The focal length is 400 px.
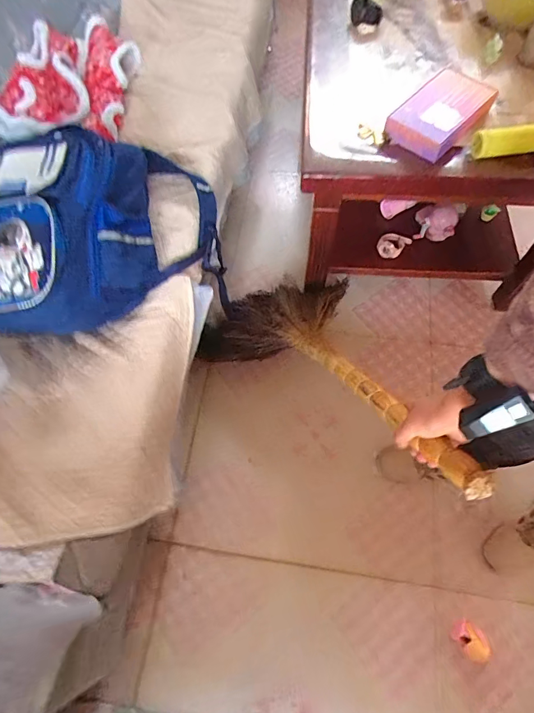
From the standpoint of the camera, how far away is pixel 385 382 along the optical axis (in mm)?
1013

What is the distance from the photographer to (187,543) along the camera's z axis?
2.925 feet

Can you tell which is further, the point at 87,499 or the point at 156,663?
the point at 156,663

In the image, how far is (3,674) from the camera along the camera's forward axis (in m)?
0.438

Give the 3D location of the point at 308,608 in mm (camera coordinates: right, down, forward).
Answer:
(89, 537, 855)

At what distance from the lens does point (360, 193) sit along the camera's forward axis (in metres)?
0.732

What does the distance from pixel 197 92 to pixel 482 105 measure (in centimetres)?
73.0

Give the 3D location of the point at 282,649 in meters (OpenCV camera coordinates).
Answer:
(0.032, 0.602, 0.826)

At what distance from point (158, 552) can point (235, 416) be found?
34.5cm

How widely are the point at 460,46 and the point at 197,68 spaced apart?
0.635m

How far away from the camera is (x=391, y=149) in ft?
2.354

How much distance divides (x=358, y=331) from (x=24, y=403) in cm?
78.7

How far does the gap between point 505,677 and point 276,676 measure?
0.439 m

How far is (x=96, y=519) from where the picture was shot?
0.625 m

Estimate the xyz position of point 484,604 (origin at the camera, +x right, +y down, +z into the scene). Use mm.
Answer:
(449, 510, 827)

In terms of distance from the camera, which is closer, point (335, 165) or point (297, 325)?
point (335, 165)

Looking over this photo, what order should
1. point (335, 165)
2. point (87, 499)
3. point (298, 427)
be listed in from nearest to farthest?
1. point (87, 499)
2. point (335, 165)
3. point (298, 427)

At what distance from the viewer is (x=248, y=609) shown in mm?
856

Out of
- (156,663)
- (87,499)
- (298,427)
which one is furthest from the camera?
(298,427)

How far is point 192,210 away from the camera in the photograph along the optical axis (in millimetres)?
840

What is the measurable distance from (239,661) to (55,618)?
0.460 metres

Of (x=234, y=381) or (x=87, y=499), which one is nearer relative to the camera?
(x=87, y=499)

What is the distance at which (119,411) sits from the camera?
2.275ft
